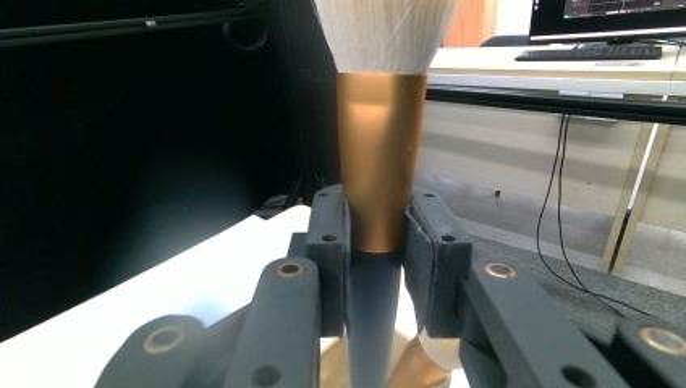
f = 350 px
- camera-to-surface at (385, 295) distance: 88 millimeters
- camera-to-surface at (287, 18) distance: 1339 millimeters
- camera-to-surface at (246, 75) distance: 1432 millimeters
- camera-to-surface at (105, 159) distance: 1121 millimeters
- camera-to-surface at (398, 60) distance: 66 millimeters
- camera-to-surface at (75, 154) distance: 1058 millimeters
- depth reading for the surface at (567, 52): 1314 millimeters
- distance the surface at (75, 154) to the surface at (385, 295): 1279 millimeters
